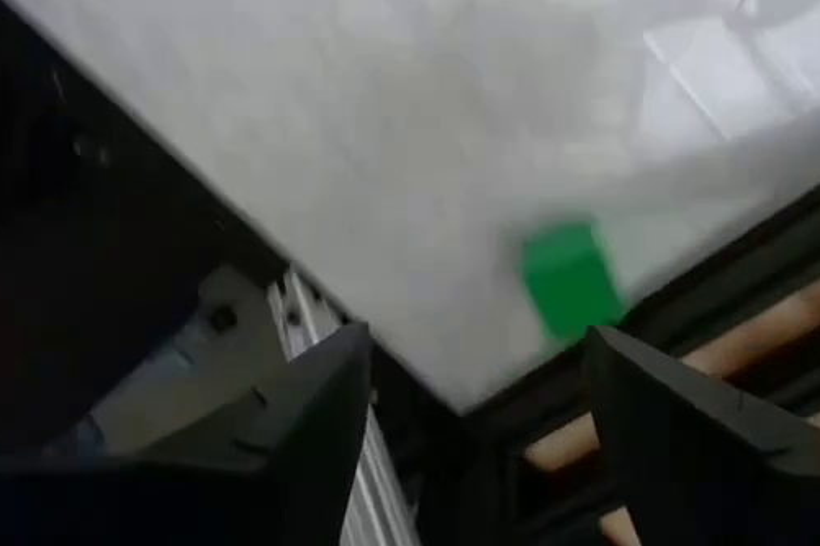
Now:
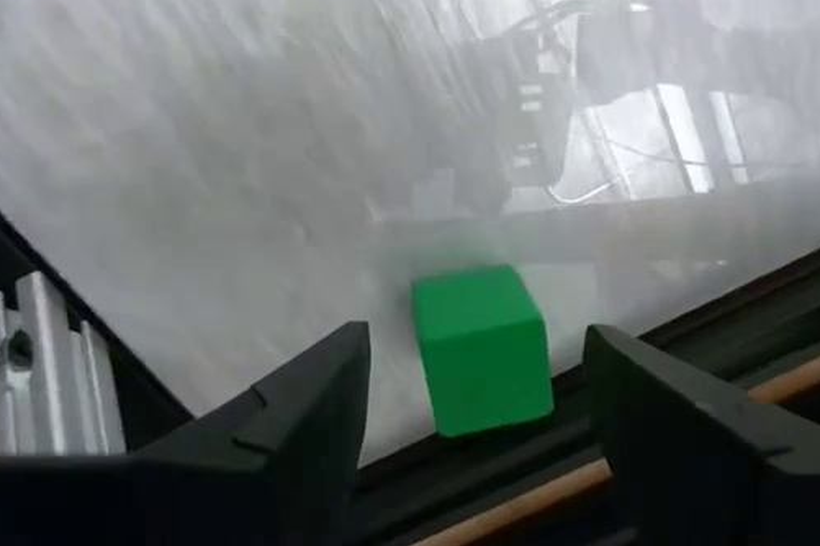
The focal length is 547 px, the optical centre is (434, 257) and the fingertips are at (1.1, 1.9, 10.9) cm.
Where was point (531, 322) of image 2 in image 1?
[599, 276]
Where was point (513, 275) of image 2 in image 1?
[588, 234]
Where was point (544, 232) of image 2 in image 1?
[617, 190]
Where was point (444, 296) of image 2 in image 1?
[542, 254]
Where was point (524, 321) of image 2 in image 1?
[594, 275]
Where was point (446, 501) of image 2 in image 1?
[557, 407]
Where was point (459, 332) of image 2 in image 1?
[554, 285]
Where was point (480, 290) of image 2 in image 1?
[565, 249]
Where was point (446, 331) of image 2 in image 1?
[545, 284]
